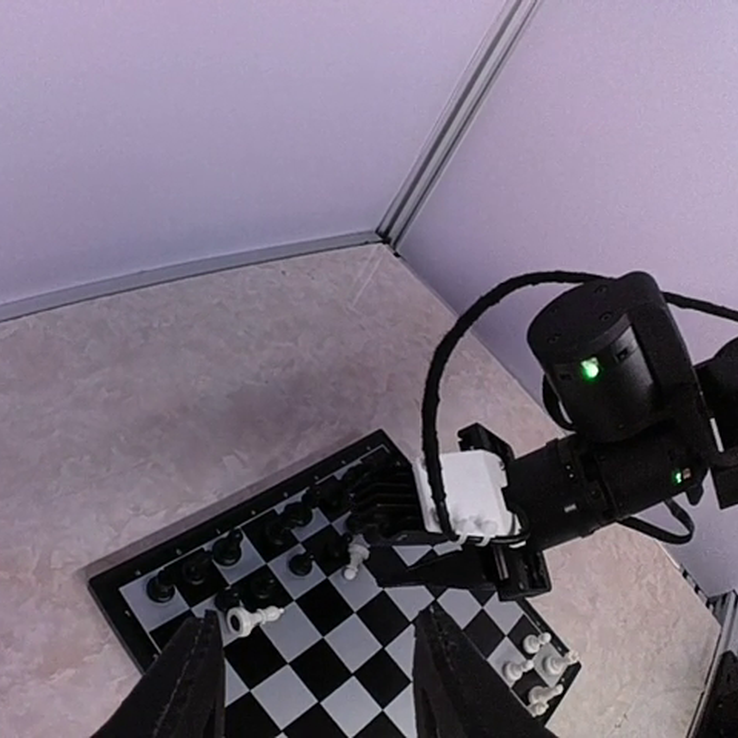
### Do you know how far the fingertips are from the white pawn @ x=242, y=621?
About 234 mm

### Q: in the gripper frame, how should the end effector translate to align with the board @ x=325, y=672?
Right 9 mm, down 225 mm

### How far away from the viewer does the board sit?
About 312 mm

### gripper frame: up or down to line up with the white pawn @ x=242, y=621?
Down

